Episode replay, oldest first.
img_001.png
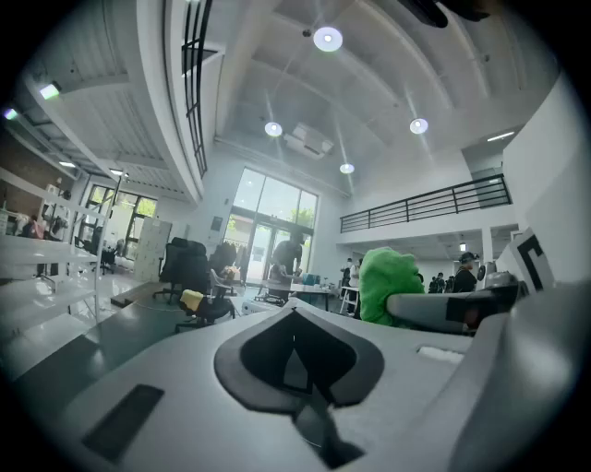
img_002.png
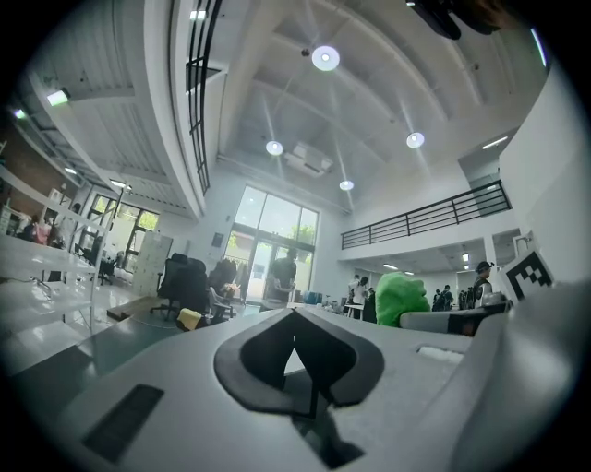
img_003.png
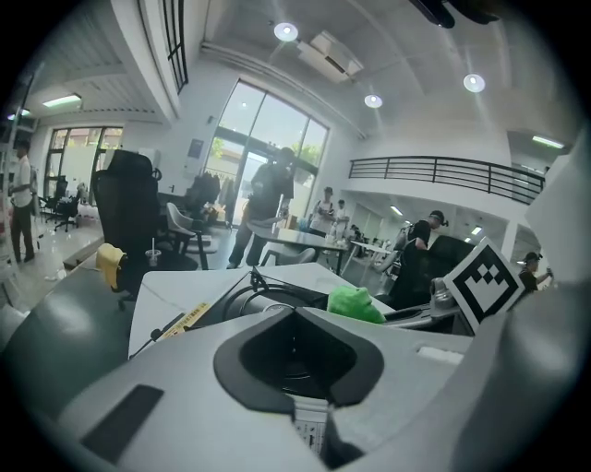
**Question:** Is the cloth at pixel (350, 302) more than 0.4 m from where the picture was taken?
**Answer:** No

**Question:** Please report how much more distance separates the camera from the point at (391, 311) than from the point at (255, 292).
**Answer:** The point at (391, 311) sits 0.18 m further back.

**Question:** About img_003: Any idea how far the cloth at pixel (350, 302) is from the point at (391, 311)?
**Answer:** approx 0.43 m

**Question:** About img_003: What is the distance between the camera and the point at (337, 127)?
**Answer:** Its depth is about 4.08 m.

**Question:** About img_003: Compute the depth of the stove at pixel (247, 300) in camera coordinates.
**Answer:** Maybe 0.21 m.

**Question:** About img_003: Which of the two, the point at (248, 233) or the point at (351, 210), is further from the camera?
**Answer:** Farther: the point at (351, 210)

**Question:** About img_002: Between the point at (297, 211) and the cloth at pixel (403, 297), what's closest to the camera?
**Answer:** The cloth at pixel (403, 297) is closest.

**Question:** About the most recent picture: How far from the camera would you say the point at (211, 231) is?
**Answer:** 3.02 m, roughly.

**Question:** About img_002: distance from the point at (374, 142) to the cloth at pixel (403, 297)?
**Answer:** Just about 5.60 m.

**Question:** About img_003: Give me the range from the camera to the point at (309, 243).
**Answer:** The depth is 1.33 m.

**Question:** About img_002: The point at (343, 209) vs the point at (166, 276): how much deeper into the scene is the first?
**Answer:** 4.02 m farther.

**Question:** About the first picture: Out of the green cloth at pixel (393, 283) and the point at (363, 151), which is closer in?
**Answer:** Closer: the green cloth at pixel (393, 283)

